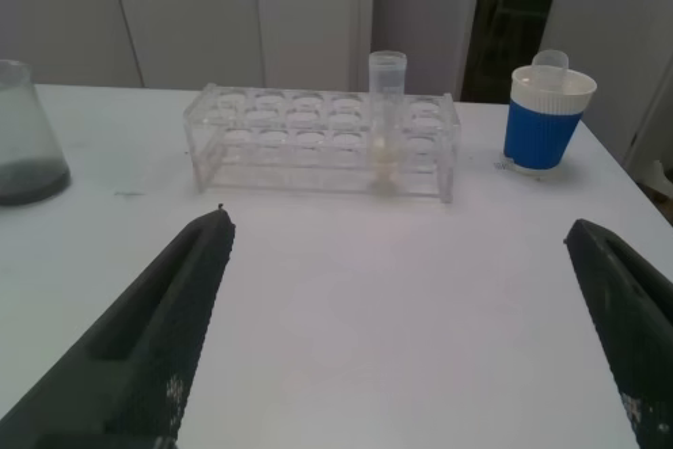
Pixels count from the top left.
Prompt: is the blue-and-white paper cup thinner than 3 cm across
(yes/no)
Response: no

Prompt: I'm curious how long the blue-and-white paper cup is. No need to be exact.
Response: approx. 10 cm

